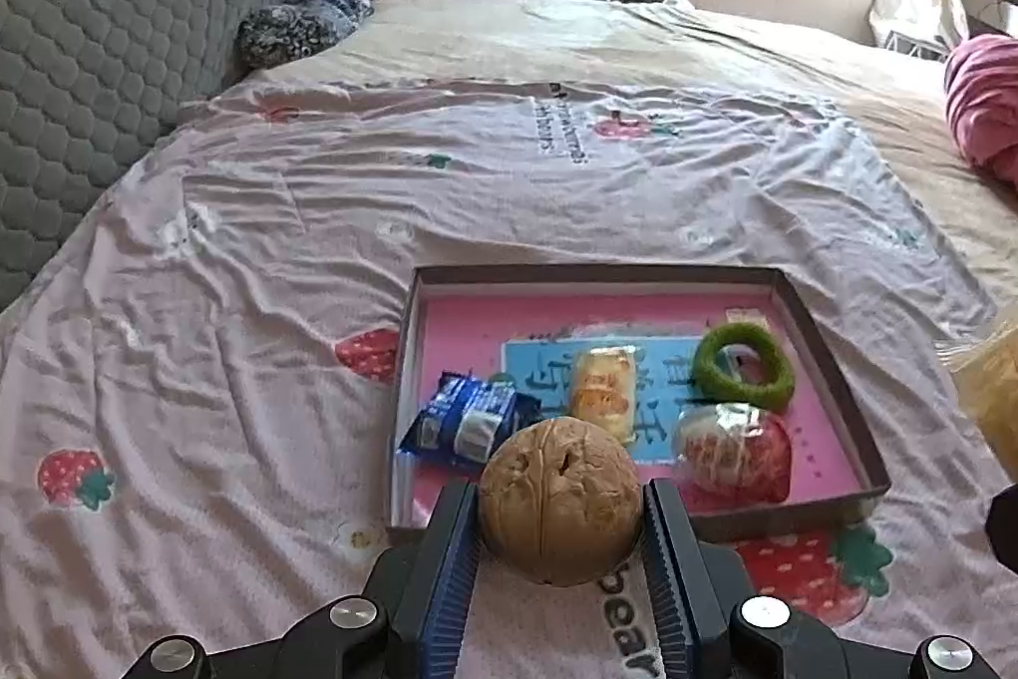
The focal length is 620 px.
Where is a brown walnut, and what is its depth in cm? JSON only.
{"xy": [561, 500], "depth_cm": 10.6}
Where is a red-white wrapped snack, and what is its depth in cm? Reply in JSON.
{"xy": [734, 445], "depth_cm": 33.7}
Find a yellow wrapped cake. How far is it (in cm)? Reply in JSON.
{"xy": [604, 397], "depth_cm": 38.4}
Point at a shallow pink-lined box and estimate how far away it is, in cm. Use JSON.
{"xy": [834, 386], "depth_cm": 41.6}
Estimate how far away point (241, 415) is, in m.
0.381
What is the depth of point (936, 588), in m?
0.310
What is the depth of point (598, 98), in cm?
82.2
